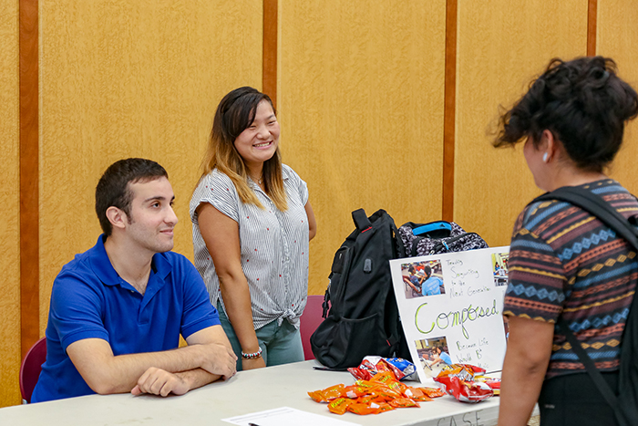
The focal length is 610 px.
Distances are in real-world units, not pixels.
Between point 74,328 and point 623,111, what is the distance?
145 cm

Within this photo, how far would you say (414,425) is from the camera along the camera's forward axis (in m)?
1.48

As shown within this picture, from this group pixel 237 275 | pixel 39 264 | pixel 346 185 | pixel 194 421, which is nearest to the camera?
pixel 194 421

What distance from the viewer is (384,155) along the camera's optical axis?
4105 mm

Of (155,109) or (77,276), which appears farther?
(155,109)

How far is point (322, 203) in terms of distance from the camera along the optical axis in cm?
388

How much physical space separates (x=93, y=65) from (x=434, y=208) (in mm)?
2420

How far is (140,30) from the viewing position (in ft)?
10.5

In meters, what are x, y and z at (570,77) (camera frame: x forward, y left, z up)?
(1.08, -0.44, 0.24)

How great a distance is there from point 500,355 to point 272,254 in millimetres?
848

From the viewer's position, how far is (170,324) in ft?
6.43

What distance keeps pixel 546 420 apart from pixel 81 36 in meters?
2.77

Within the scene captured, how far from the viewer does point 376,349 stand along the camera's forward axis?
6.29 ft

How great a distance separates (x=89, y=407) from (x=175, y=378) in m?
0.23

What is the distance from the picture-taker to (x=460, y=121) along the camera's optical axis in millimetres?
4418

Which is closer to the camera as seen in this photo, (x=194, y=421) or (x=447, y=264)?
(x=194, y=421)

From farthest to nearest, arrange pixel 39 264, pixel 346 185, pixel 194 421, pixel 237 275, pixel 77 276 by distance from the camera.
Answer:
pixel 346 185 > pixel 39 264 > pixel 237 275 > pixel 77 276 > pixel 194 421

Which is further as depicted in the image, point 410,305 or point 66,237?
point 66,237

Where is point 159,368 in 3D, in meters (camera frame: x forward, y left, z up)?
(1.70, 0.44, -0.43)

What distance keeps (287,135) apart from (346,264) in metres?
1.89

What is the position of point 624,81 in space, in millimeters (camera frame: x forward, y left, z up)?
(1101, -548, 235)

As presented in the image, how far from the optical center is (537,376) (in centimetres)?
109

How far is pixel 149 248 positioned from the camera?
1.91m
